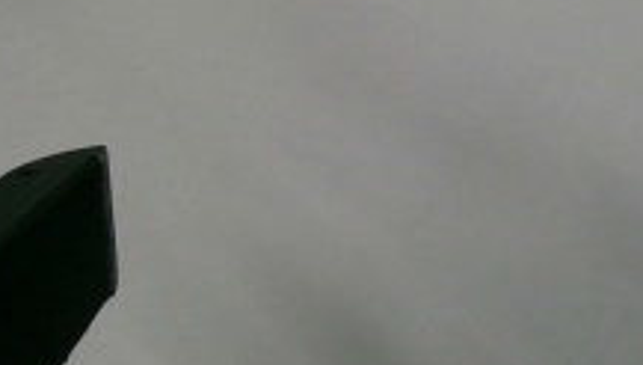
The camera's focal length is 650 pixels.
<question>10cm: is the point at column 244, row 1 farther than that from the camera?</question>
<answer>Yes.</answer>
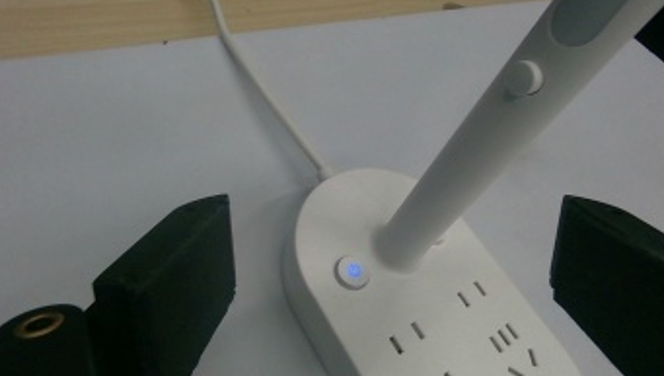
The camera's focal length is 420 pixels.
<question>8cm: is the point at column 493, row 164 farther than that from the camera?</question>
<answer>Yes.</answer>
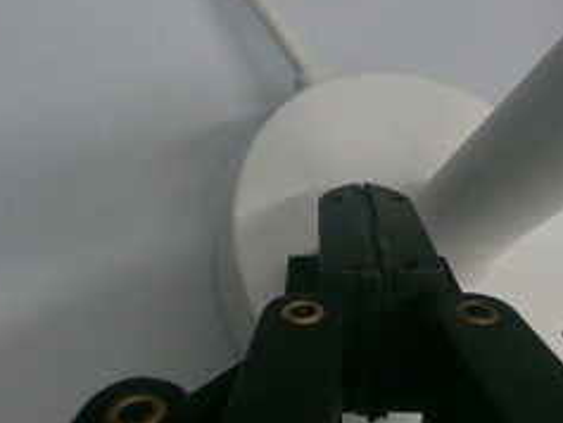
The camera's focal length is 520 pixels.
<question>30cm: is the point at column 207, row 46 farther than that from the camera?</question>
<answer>No.</answer>
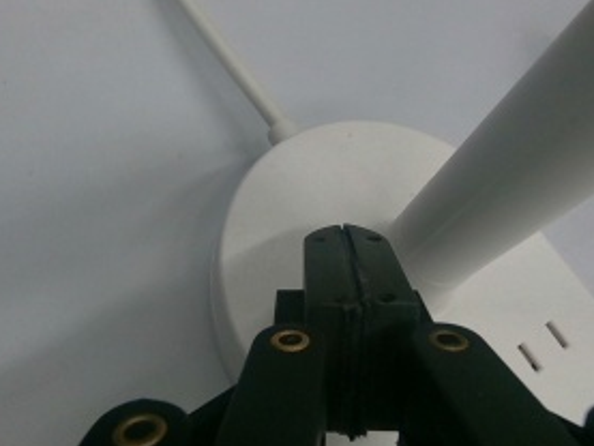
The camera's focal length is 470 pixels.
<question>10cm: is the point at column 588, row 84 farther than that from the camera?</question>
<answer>No.</answer>
